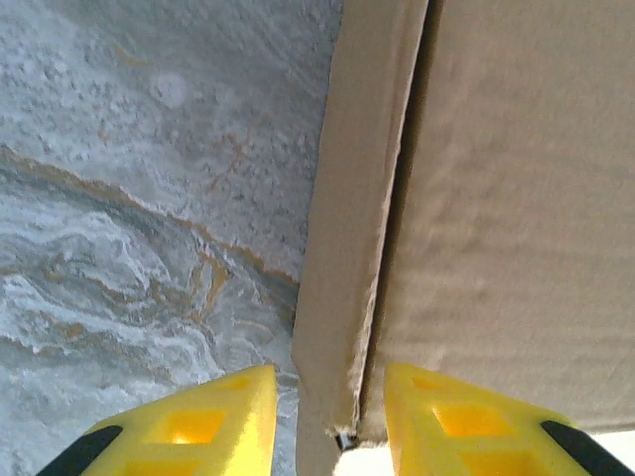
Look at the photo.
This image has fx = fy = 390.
Relative to the camera, pixel <281, 14> sits at a depth of 12.5 cm.
Pixel <119, 371> appears at a camera distance of 13.5 cm.
The vector from pixel <5, 169> to pixel <85, 214> has a length of 2.4 cm.
Measured from the camera, pixel <455, 423> is 7.1 cm away.
From the look of it, pixel <290, 273> is 14.5 cm from the camera.
